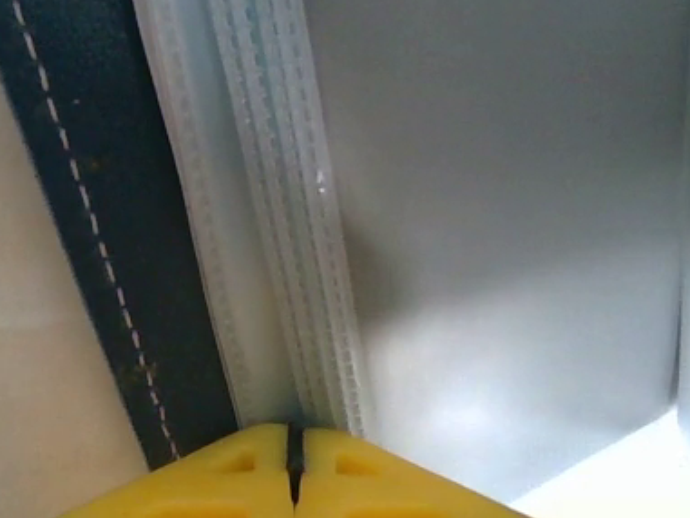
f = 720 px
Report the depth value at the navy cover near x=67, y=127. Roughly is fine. 67 mm
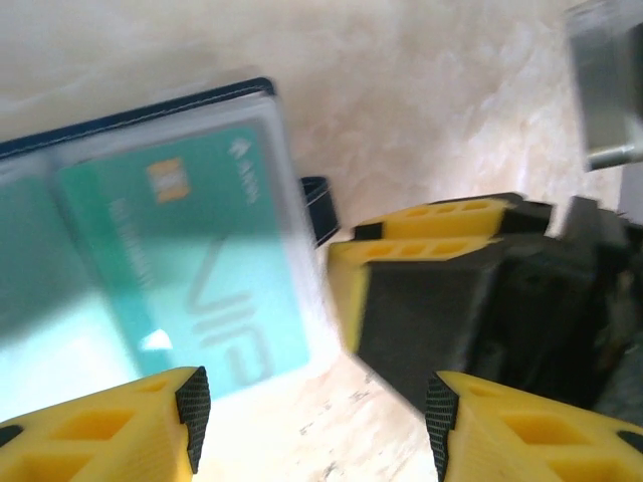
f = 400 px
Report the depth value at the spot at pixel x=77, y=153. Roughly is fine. 103 mm
